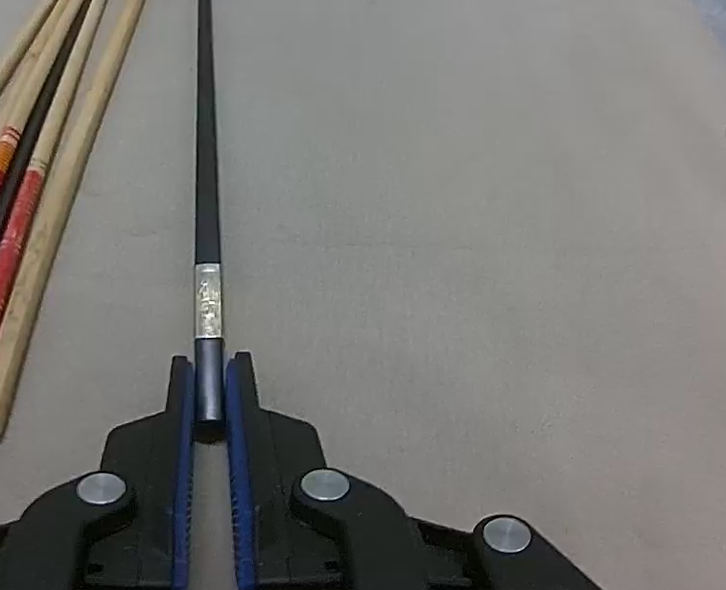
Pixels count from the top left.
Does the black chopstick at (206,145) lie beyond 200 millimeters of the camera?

No.

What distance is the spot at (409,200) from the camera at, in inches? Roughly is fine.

About 6 inches from the camera.

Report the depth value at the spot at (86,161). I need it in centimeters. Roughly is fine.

I'd say 16 centimeters.

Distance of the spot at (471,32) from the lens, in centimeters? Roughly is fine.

I'd estimate 20 centimeters.

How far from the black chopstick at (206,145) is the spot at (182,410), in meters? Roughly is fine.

Roughly 0.09 meters in a straight line.

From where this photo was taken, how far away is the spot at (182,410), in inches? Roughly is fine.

It's 4 inches away.

